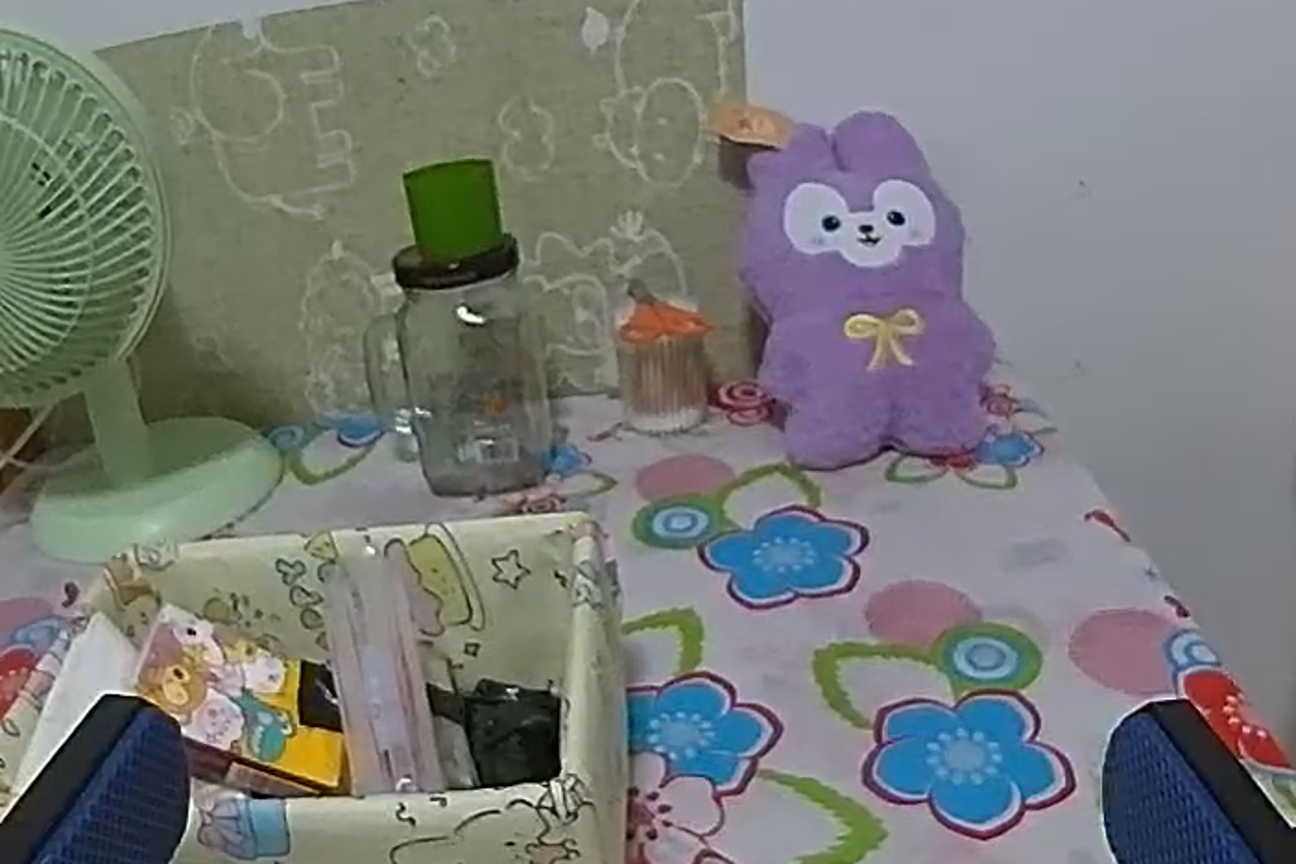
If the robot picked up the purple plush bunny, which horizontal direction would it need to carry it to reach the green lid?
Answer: Left
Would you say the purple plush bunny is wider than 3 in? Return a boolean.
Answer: True
